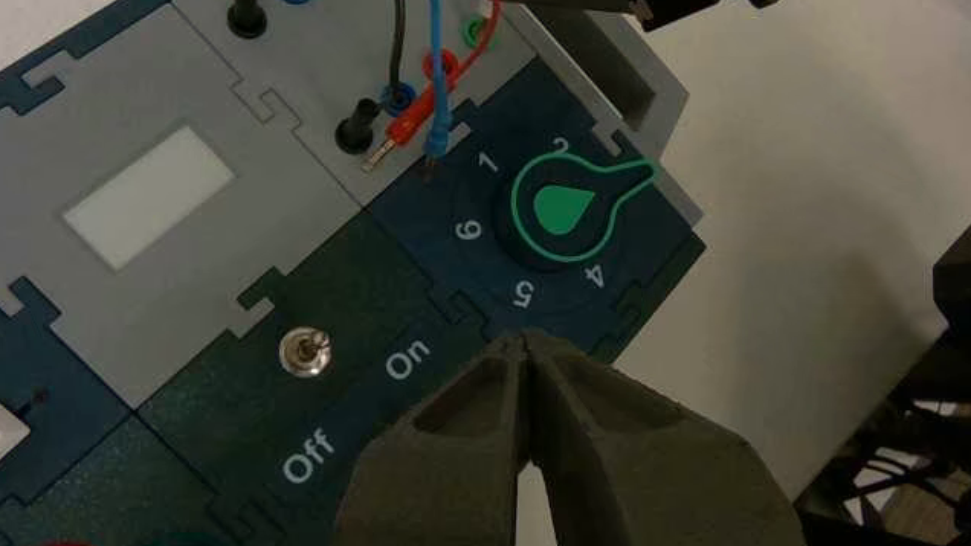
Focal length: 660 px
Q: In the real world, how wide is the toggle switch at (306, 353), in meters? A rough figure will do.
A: about 0.02 meters
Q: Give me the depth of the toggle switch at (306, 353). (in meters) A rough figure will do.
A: about 0.22 meters
